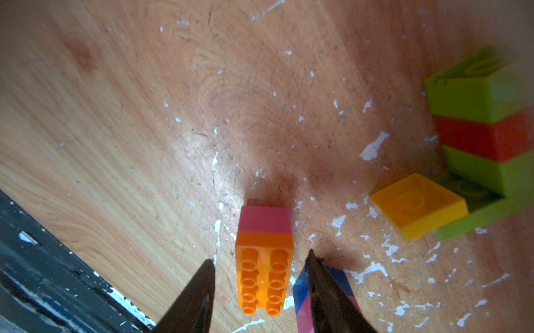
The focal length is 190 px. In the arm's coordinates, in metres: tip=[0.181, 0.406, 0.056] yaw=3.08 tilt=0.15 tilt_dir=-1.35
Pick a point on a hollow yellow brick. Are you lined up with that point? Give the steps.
Hollow yellow brick: pixel (416, 204)
Where the gripper would land: (263, 263)
Error right in the picture ≈ 0.083 m
Error up in the picture ≈ 0.026 m
Picture right, in the arm's axes = (cos(yaw), sin(yaw)) = (cos(3.08), sin(3.08)) = (-0.998, 0.062)
Picture up, in the arm's axes = (-sin(yaw), cos(yaw)) = (-0.062, -0.998)
Move = error right × picture right + error up × picture up = 0.083 × (-0.998, 0.062) + 0.026 × (-0.062, -0.998) = (-0.084, -0.021) m
New position = tip + move = (0.181, 0.406) + (-0.084, -0.021) = (0.097, 0.385) m
Distance to move = √((-0.084)² + (-0.021)²) = 0.087 m
Lined up (within 0.02 m)? 0.087 ≥ 0.02, so no
